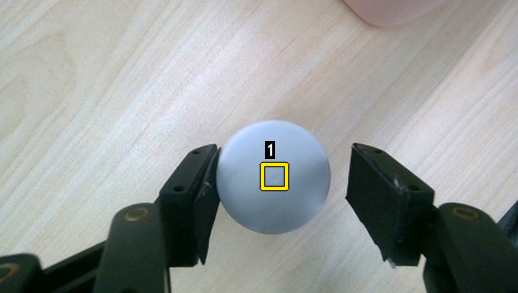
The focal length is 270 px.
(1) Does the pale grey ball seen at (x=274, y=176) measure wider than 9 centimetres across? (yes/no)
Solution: no
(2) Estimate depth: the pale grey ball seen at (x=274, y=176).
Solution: Approximately 9.0 centimetres.
